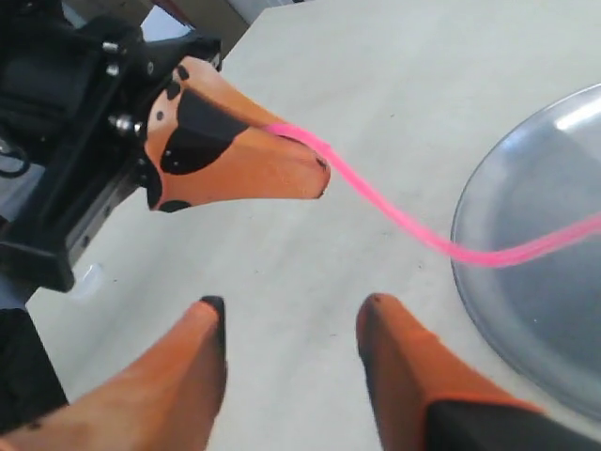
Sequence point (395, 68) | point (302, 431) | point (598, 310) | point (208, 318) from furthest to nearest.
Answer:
point (395, 68) → point (302, 431) → point (598, 310) → point (208, 318)

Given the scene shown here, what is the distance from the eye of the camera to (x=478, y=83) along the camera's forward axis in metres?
0.51

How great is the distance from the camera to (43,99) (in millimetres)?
220

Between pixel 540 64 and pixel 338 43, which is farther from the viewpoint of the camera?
pixel 338 43

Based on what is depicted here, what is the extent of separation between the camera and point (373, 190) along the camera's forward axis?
505 millimetres

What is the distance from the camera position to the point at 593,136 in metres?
0.38

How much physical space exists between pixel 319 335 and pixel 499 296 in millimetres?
162

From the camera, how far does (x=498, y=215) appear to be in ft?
1.26

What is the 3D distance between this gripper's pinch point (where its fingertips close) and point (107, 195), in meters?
0.14

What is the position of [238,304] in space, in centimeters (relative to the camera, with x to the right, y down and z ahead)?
(-6.8, 11.3, 52.1)

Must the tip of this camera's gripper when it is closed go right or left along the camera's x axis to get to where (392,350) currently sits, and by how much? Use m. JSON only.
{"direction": "right", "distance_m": 0.019}

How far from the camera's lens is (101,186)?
0.730ft

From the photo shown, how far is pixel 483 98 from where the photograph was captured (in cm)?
49.5

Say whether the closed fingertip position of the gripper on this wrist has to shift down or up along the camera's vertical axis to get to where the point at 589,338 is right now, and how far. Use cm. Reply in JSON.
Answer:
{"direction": "down", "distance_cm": 5.2}

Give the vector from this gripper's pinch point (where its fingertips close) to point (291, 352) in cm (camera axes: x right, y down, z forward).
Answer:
(-0.7, 10.7, 31.4)

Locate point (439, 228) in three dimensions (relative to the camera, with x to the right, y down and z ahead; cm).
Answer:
(12.7, 2.2, 42.1)

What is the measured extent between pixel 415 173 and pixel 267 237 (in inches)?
7.72

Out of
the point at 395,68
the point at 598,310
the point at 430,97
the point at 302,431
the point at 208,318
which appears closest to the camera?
the point at 208,318

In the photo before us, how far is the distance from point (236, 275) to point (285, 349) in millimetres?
144

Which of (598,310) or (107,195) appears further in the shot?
(598,310)

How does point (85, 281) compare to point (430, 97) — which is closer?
point (430, 97)

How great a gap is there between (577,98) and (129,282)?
622 mm

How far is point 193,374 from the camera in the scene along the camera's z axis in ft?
0.28

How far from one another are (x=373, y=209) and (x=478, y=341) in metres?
0.18

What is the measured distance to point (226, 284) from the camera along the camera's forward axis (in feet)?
1.84

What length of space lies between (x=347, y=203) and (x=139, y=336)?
32.5cm

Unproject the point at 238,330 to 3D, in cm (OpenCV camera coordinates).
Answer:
(-6.4, 13.4, 49.6)
